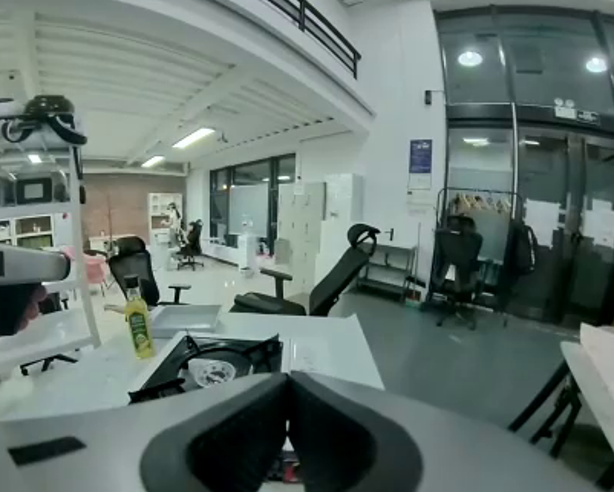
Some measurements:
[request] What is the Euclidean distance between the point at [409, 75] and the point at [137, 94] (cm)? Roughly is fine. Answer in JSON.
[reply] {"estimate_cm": 362}
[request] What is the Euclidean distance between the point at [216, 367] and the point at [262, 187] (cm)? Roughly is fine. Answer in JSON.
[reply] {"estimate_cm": 482}
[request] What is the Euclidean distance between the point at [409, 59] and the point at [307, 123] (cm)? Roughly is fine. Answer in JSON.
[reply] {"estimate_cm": 190}
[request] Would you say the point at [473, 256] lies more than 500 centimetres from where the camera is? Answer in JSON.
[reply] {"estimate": false}
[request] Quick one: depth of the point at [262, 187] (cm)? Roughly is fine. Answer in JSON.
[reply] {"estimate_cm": 487}
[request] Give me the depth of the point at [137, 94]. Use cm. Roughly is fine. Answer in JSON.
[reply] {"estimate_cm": 218}
